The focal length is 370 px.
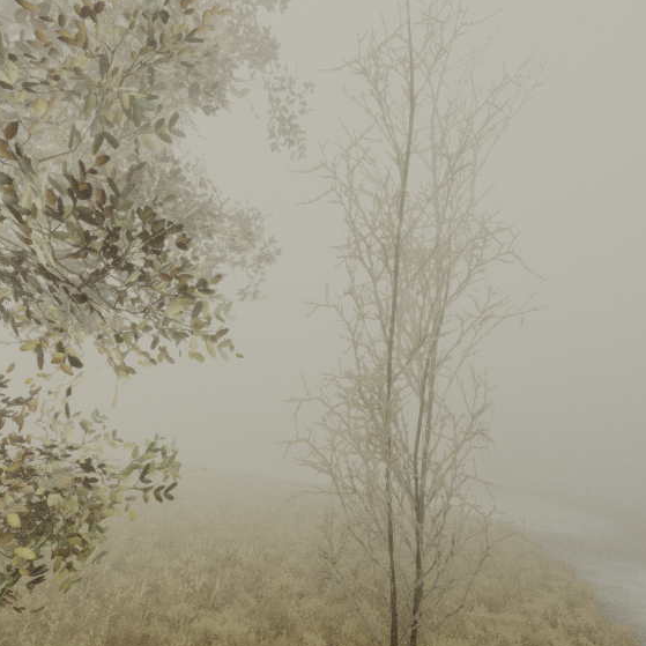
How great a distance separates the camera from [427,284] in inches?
267

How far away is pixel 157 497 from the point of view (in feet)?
15.0

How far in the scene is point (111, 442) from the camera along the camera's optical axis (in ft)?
17.2

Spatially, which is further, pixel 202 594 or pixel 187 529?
pixel 187 529

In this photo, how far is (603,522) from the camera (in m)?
33.5

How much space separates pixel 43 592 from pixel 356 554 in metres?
8.86

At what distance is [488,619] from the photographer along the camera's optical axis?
8743 mm

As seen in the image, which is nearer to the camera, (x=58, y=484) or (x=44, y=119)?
(x=44, y=119)

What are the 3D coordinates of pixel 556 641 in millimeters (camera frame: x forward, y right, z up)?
(7408, 4705, -6480)

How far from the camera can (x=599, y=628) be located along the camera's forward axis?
855 cm

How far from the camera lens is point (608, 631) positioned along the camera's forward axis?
8.69m

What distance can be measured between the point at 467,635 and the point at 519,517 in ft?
95.8

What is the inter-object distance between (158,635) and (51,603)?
78.8 inches

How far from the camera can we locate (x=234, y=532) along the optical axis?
14006mm

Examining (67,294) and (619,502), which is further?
(619,502)

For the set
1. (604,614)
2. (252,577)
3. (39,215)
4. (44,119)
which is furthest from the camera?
(604,614)

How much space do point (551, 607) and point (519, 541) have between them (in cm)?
988

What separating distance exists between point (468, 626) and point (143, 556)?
7.61 meters

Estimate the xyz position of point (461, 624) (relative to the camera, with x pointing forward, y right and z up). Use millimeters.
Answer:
(7780, 2953, -6491)

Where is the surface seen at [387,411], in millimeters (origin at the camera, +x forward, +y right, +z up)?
(5884, 1013, -1436)

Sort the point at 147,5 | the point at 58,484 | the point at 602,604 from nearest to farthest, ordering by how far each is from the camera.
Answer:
1. the point at 147,5
2. the point at 58,484
3. the point at 602,604

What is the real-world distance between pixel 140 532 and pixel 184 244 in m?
12.0
